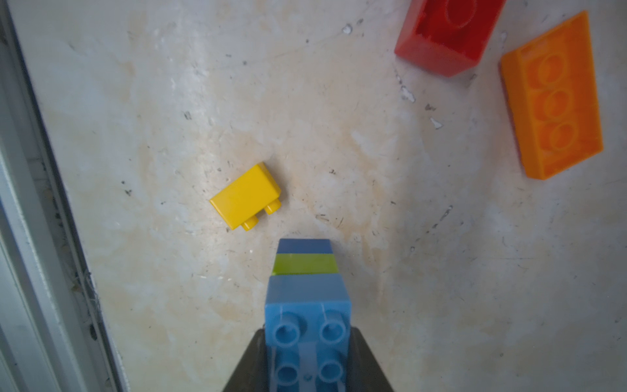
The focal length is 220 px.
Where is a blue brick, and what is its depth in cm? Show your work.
Pixel: (308, 301)
Opposite edges: (265, 332), (349, 332)
Size in the image = 349 - 265 = 84 px
True size ≈ 3.1 cm
Distance = focal length × true size / size in the image = 220 × 3.1 / 84 = 8.1 cm
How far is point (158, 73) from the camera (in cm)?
11.2
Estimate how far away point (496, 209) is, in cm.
13.3
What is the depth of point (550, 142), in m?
0.11
